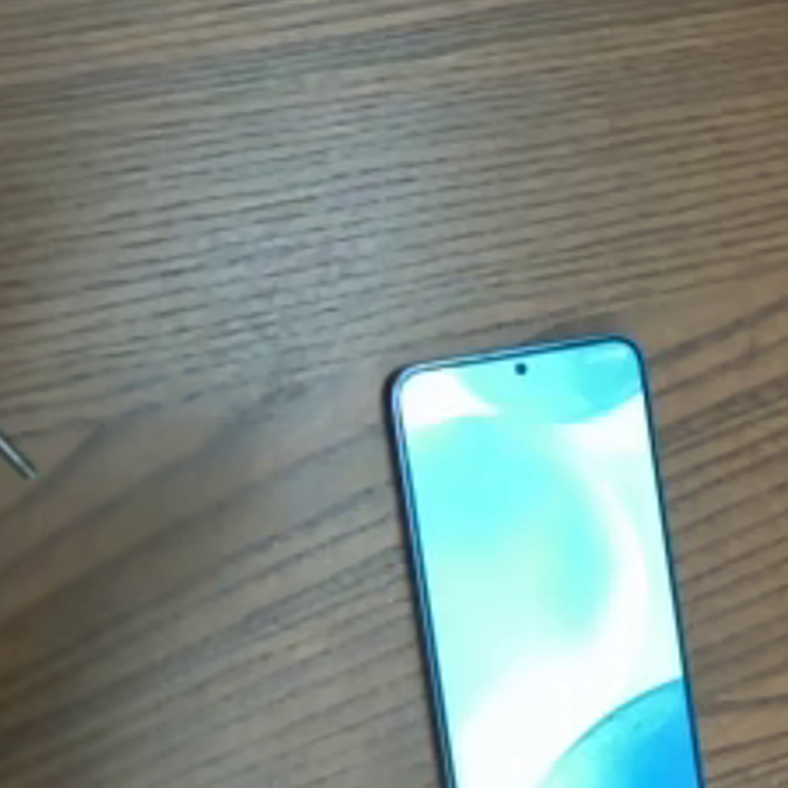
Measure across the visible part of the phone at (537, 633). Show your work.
Real size ≈ 7.4 cm
Opposite edges: (428, 650), (677, 613)
Apparent size = √((677 − 428)² + (650 − 613)²) = 252 px
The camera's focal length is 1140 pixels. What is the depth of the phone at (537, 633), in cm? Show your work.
Distance = focal length × real size ÷ apparent size = 1140 × 7.4 ÷ 252 = 33.5 cm
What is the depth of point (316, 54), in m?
0.314
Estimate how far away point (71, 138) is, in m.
0.297
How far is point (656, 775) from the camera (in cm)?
32.4
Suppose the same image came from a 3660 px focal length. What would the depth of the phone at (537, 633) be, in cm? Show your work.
Distance = focal length × real size ÷ apparent size = 3660 × 7.4 ÷ 252 = 107.5 cm
